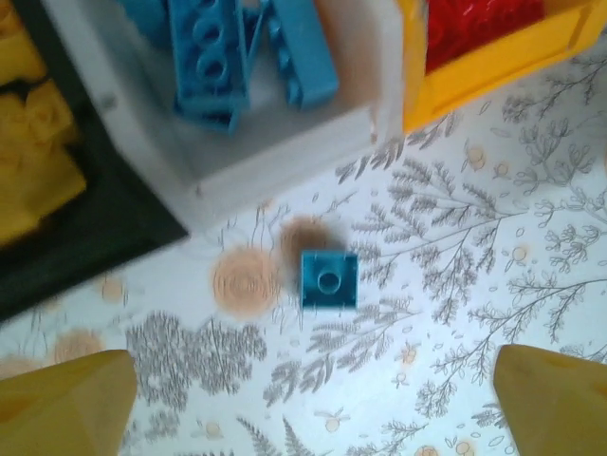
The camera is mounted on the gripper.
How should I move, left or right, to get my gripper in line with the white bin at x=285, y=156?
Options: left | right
left
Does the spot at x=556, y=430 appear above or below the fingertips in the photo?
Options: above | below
below
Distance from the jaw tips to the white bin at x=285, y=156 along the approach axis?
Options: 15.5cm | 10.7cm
10.7cm
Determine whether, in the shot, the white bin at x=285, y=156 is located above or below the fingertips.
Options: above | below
above
